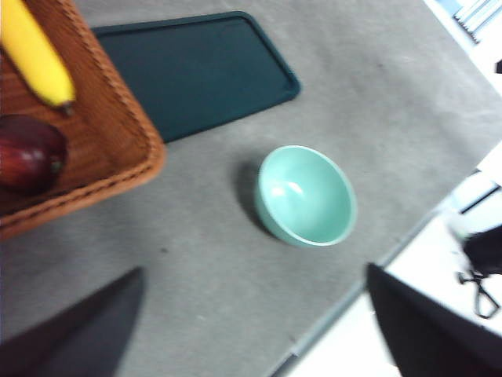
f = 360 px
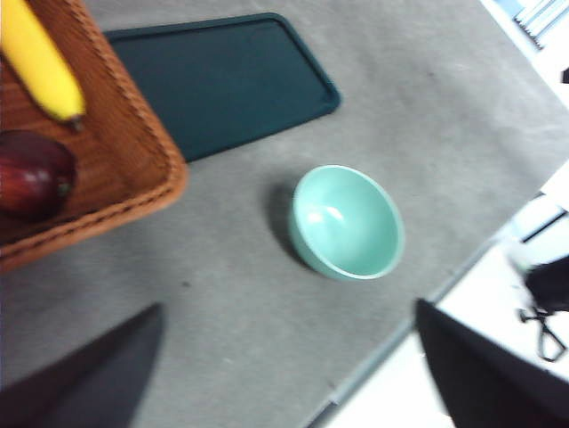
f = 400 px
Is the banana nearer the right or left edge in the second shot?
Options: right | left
left
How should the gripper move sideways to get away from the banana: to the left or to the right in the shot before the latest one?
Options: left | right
right
